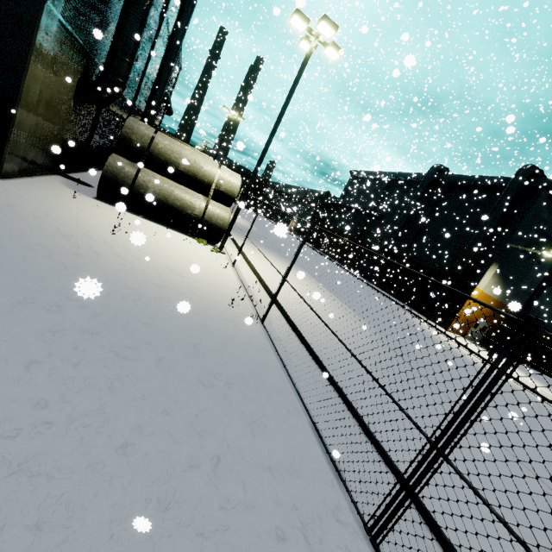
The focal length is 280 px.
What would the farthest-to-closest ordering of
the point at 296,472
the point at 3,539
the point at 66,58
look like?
the point at 66,58, the point at 296,472, the point at 3,539

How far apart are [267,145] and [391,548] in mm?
12815

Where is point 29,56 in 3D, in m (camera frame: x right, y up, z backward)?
(-6.82, 6.08, -7.65)

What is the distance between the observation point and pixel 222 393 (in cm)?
434

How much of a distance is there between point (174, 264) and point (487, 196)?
33098mm

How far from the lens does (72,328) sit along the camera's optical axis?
4129mm

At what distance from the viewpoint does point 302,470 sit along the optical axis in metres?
3.71

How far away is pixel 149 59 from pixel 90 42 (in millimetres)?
11806

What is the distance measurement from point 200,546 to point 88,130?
18371 mm

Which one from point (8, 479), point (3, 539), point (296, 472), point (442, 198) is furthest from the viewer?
point (442, 198)

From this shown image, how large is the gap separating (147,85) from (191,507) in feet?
101

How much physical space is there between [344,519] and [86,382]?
11.7ft

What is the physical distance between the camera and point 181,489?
9.12 feet

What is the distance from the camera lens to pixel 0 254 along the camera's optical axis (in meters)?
4.95

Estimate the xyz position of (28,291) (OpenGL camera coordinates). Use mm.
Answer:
(-3955, -255, -4402)

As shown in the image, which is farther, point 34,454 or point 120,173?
point 120,173

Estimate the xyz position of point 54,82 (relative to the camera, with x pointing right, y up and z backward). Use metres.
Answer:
(-7.81, 6.83, -9.74)

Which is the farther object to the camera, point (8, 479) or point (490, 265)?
point (490, 265)

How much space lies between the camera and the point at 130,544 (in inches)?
87.7

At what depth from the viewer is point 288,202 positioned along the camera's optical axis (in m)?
73.3

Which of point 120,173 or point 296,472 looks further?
point 120,173

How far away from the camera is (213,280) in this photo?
9047 mm

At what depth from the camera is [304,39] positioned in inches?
463
